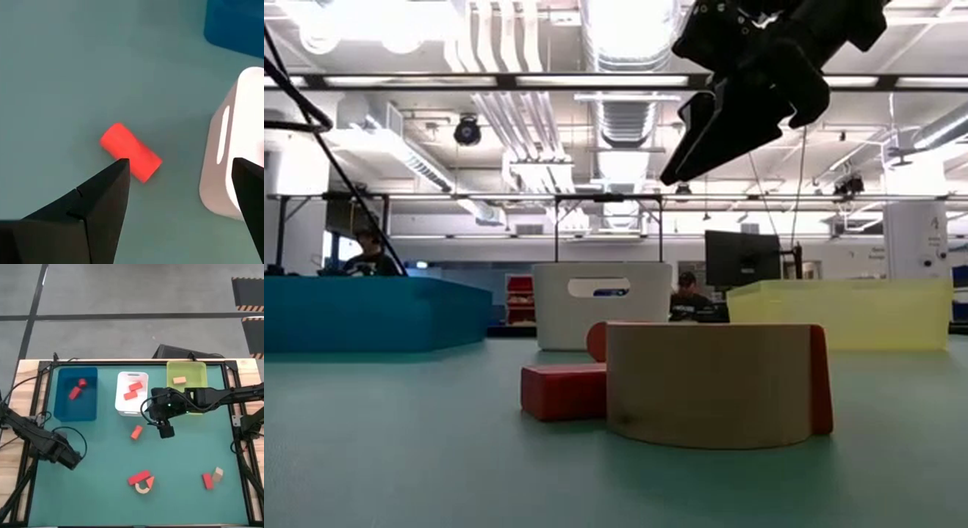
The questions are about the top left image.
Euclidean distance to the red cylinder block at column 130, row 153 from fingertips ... 4.9 in.
